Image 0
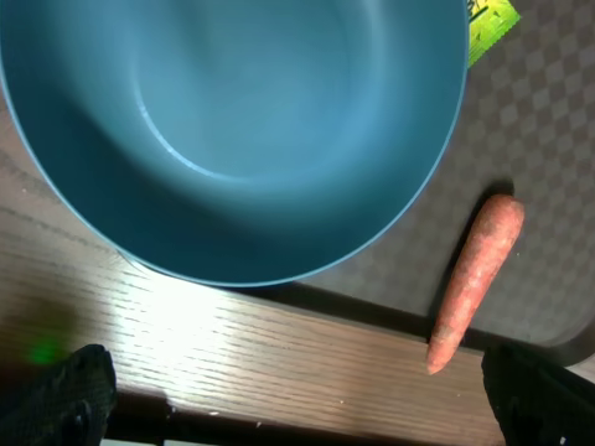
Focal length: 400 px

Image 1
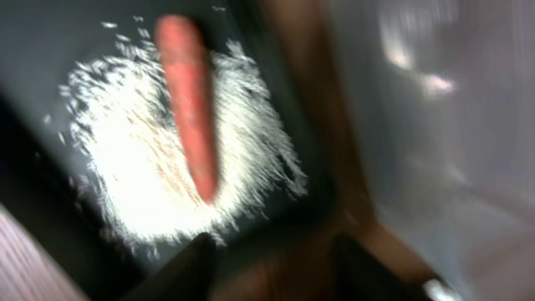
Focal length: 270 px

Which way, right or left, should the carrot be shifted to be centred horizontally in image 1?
Right
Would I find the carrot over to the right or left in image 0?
Right
